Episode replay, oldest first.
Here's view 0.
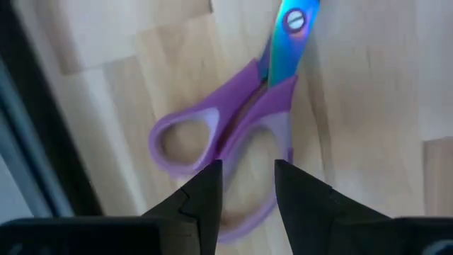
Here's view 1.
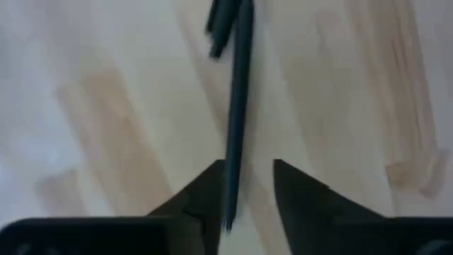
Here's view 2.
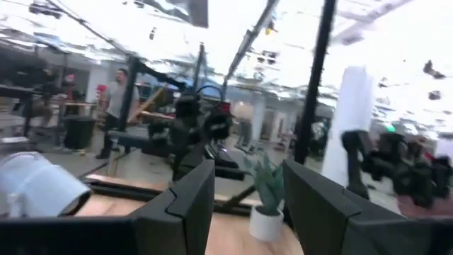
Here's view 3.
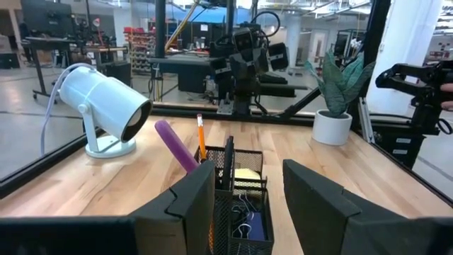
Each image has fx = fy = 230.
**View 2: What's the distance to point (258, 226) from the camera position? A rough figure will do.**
Somewhere near 662 mm.

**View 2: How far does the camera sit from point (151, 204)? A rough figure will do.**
It's about 64 mm away.

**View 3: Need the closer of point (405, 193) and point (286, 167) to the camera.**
Going with point (286, 167).

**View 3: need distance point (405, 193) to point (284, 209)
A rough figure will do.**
Around 226 mm.

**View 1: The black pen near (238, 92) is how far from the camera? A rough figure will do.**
The depth is 132 mm.

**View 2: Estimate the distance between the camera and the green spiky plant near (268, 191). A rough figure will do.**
Somewhere near 711 mm.

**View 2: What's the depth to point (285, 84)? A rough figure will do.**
Depth: 4188 mm.

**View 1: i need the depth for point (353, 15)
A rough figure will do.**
Somewhere near 129 mm.

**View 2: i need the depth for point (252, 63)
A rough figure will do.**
The camera is 4156 mm from point (252, 63).

